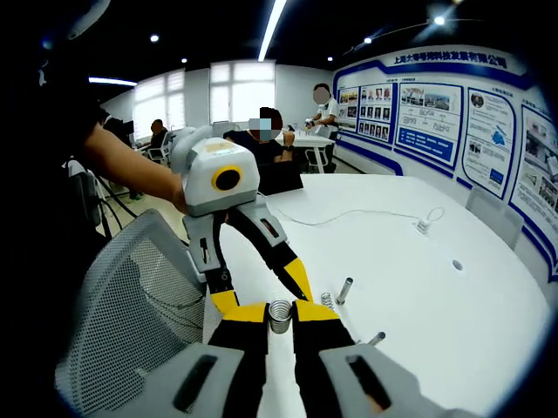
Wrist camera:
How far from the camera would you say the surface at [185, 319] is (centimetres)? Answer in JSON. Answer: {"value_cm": 24}
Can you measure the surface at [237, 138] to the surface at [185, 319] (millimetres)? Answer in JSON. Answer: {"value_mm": 1078}
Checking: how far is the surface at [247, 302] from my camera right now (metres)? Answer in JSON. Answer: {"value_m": 0.27}
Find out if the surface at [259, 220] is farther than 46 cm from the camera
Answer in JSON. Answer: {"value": false}
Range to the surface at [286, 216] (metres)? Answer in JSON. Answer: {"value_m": 0.51}
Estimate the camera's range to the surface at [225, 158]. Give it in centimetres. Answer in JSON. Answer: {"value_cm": 14}
